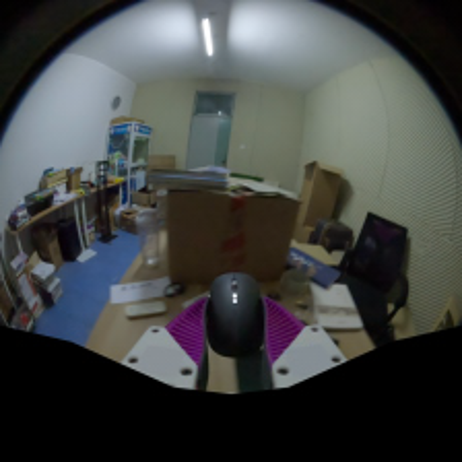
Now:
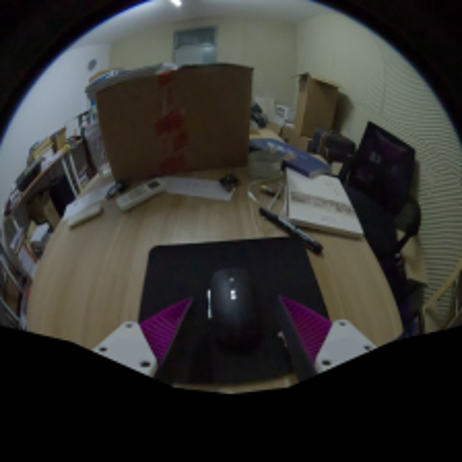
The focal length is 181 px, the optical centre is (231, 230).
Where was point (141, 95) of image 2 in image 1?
[213, 214]
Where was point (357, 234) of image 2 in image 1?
[359, 327]
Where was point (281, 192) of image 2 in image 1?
[311, 306]
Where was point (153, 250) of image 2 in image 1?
hidden
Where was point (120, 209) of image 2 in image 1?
hidden
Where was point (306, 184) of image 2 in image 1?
[325, 296]
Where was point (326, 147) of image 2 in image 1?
[328, 238]
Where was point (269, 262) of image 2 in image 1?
hidden
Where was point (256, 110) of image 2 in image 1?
hidden
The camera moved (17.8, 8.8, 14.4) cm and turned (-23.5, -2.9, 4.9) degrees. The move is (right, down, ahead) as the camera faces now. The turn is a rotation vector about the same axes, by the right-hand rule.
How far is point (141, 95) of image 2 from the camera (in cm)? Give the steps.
Match in image 1: (213, 214)
Lens distortion: too large to triangulate
Estimated depth ≈ 29.6 cm
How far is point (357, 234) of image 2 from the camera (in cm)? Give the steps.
Match in image 1: (359, 327)
Lens distortion: too large to triangulate
Estimated depth ≈ 30.7 cm
